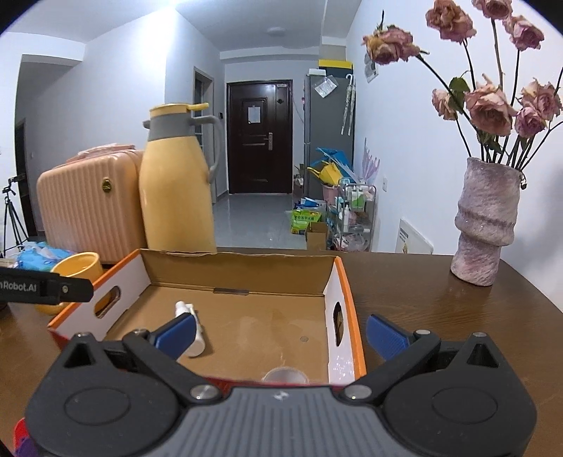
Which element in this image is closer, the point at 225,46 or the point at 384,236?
the point at 384,236

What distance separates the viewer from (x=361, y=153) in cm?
232.7

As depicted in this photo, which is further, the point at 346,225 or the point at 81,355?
the point at 346,225

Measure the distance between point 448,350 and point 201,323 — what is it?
32.1 cm

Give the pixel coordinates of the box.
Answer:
[346, 292]

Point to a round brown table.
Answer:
(440, 317)

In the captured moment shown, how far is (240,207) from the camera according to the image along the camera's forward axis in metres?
3.976

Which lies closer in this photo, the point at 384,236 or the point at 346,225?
the point at 384,236

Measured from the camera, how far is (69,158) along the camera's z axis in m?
2.392

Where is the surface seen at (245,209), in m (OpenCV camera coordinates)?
(-0.549, -0.669, 3.867)

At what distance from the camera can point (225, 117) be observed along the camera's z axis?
4.167m

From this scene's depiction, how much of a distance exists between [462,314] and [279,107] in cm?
457.2

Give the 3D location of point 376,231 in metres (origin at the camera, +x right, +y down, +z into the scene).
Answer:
(0.710, -0.173, 1.893)

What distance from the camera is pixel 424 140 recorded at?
1.051 m

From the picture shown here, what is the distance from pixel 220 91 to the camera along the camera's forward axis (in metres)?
3.805

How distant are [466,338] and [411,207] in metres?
1.123

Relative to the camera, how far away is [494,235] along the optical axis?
35.7 cm

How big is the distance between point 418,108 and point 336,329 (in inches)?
50.73

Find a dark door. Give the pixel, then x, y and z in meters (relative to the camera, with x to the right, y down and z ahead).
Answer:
[260, 135], at (-0.391, -2.086, 4.275)

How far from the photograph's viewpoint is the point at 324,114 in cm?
258.4
